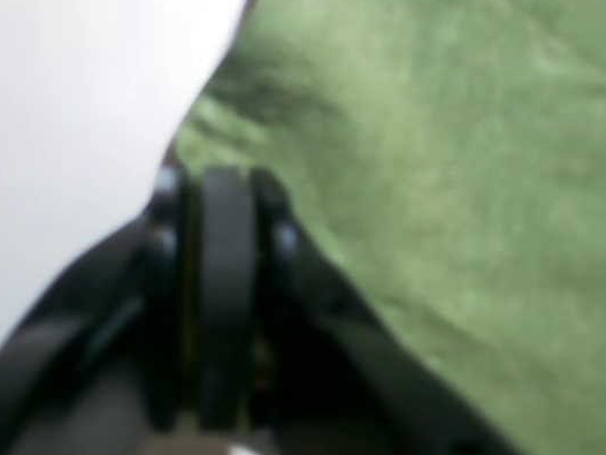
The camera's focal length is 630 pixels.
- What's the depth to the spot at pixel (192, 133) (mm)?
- around 131 millimeters
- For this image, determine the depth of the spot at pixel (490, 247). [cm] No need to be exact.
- around 15 centimeters
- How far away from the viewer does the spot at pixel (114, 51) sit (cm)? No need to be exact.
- around 13 centimeters
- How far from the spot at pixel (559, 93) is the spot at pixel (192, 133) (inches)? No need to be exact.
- around 4 inches
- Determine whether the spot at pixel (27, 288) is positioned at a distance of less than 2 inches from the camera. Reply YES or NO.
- NO
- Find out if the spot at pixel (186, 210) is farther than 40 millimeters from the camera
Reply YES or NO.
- YES
